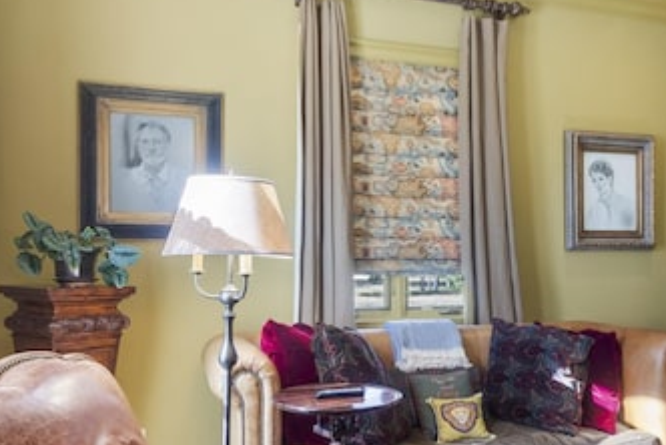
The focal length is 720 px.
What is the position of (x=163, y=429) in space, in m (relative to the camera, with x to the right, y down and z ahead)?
(-0.80, 1.00, 3.57)

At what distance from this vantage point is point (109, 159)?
360cm

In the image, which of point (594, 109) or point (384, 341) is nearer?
point (384, 341)

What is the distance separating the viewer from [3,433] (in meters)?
1.60

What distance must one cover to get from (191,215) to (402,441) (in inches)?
51.5

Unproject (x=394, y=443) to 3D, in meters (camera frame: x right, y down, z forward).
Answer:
(0.26, 0.94, 3.03)

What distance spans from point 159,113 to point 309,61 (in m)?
0.77

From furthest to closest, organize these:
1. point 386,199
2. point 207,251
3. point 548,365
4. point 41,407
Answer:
point 386,199 → point 548,365 → point 207,251 → point 41,407

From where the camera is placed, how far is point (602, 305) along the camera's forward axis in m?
4.21

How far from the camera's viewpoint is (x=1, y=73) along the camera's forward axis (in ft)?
11.5

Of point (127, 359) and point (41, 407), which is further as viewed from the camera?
point (127, 359)

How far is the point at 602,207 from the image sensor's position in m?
4.21

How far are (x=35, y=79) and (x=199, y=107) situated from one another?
710 millimetres

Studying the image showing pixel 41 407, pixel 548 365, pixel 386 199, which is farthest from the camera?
pixel 386 199

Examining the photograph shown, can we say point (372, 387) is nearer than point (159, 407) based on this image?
Yes

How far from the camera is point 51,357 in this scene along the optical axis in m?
2.13

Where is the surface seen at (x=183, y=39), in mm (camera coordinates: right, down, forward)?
(-706, -883, 3731)

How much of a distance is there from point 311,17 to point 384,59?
440 mm

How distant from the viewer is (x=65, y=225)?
139 inches

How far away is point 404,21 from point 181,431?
2419 mm

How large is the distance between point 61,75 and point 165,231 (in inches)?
33.0

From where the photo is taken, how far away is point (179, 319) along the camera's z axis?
11.8ft

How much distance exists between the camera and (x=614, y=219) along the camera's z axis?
4225 millimetres
